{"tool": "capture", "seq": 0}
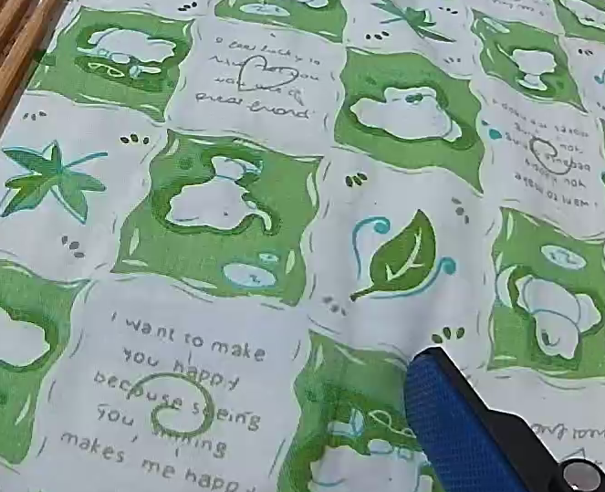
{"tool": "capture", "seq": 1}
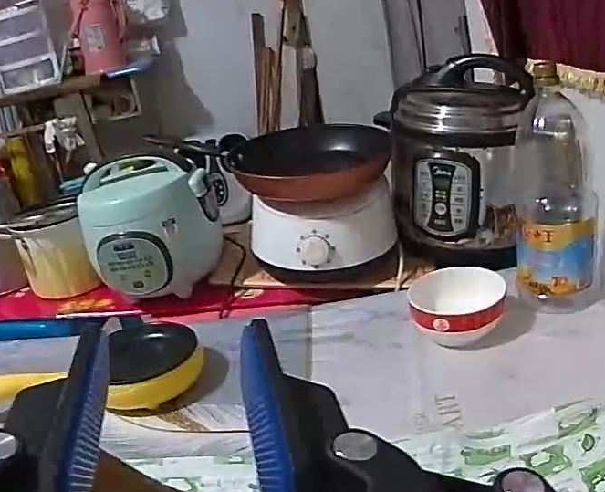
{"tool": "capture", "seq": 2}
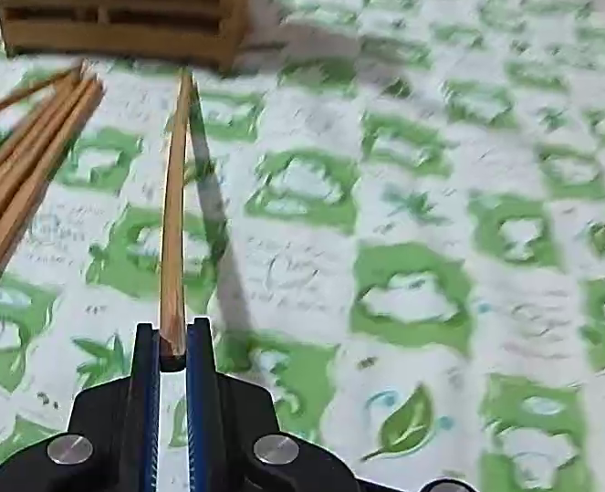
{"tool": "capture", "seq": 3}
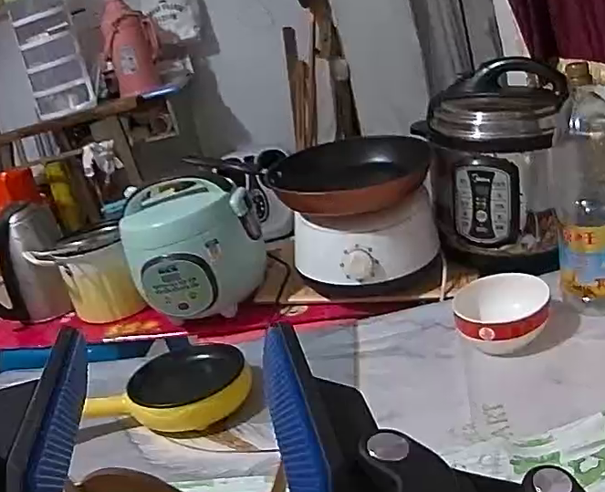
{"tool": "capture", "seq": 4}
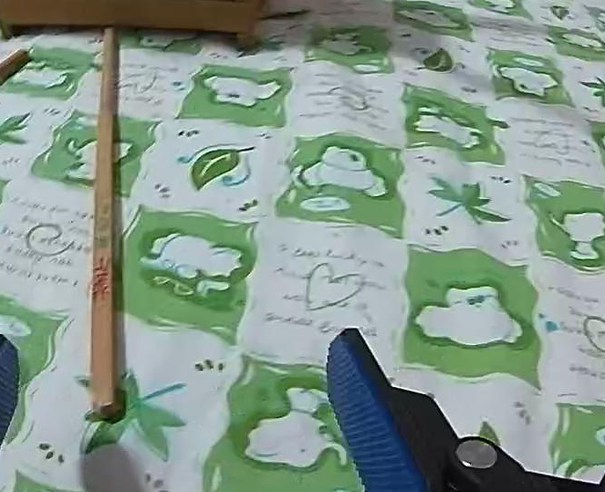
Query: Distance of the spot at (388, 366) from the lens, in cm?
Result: 15.3 cm
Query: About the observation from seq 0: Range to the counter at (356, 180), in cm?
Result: 14.5 cm
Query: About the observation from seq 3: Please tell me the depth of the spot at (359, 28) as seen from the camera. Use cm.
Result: 206.2 cm
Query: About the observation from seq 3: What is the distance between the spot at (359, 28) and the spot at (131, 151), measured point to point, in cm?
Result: 100.4 cm
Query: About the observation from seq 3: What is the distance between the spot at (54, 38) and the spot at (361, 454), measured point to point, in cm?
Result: 216.6 cm
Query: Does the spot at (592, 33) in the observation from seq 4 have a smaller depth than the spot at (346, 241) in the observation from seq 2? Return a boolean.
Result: false
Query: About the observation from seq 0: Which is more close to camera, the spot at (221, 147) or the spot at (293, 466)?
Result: the spot at (293, 466)
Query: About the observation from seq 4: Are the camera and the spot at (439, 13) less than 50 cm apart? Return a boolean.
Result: true
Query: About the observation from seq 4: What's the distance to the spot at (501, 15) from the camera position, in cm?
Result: 30.4 cm
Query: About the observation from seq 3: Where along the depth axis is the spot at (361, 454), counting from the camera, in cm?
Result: 7.8 cm
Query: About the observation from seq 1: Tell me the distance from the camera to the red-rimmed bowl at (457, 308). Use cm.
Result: 63.9 cm
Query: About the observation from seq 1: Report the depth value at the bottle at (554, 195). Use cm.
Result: 64.0 cm
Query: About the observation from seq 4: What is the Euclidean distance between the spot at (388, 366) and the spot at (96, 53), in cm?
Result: 20.3 cm
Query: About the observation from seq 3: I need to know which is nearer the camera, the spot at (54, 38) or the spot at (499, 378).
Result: the spot at (499, 378)
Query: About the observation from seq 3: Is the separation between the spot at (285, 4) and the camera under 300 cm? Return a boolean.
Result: true
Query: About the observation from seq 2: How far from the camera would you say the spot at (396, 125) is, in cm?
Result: 27.4 cm
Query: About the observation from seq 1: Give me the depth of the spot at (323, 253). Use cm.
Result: 79.7 cm
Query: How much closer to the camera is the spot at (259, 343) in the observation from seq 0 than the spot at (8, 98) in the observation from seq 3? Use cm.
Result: 217.8 cm
